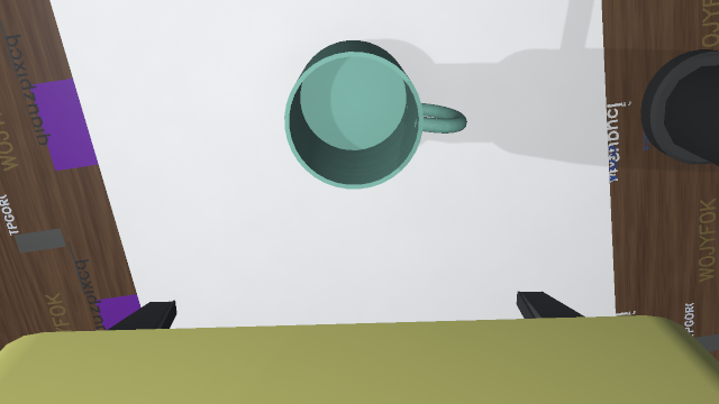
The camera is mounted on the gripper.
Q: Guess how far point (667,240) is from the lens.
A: 56.4 cm.
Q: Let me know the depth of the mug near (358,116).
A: 52.2 cm.
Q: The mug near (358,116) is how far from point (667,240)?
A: 29.1 cm.
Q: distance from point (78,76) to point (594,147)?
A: 42.2 cm.
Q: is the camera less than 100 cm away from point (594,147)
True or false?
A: True.
